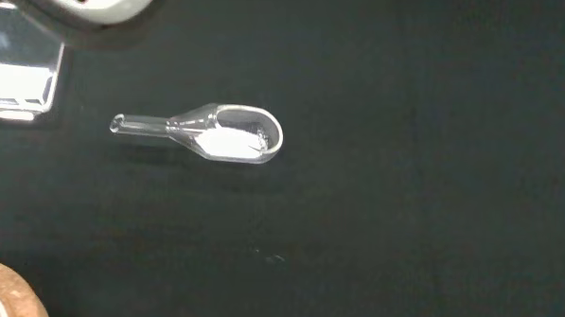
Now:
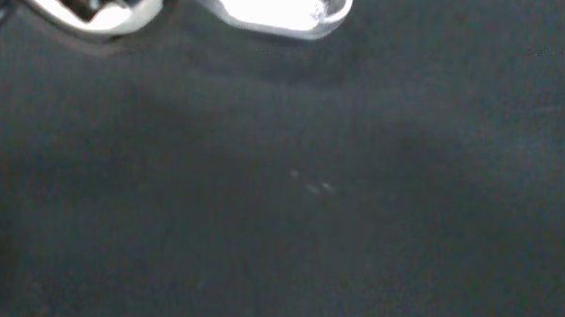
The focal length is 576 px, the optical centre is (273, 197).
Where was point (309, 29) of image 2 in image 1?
[258, 157]
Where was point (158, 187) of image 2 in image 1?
[167, 269]
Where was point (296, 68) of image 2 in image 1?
[251, 183]
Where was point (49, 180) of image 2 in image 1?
[94, 272]
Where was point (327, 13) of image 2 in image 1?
[268, 147]
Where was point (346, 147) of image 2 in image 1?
[289, 231]
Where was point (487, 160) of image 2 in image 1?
[382, 231]
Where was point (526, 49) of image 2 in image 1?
[399, 157]
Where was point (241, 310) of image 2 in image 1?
out of view
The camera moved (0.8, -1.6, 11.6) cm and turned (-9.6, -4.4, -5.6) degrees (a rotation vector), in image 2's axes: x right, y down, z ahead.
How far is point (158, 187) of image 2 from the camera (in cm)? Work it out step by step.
Match in image 1: (167, 269)
Lens distortion: small
With the camera's turn undone = (167, 269) rotated by (9.6, 4.4, 5.6) degrees = (211, 164)
Shift in x = 211 - 158 = 53 px
Pixels from centre = 211 - 273 = -62 px
Depth = (focal length * move right - pixels from centre * move ahead) / shift = (576 * 0.8 - (-62) * 11.6) / 53 = (460.8 - (-719.2)) / 53 = 1180 / 53 = 22.3 cm
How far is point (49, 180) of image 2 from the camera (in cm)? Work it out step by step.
Match in image 1: (94, 272)
Lens distortion: small
With the camera's turn undone = (94, 272) rotated by (9.6, 4.4, 5.6) degrees = (141, 159)
Shift in x = 141 - 49 = 92 px
Pixels from centre = 141 - 273 = -132 px
Depth = (focal length * move right - pixels from centre * move ahead) / shift = (576 * 0.8 - (-132) * 11.6) / 92 = (460.8 - (-1531.2)) / 92 = 1992 / 92 = 21.7 cm
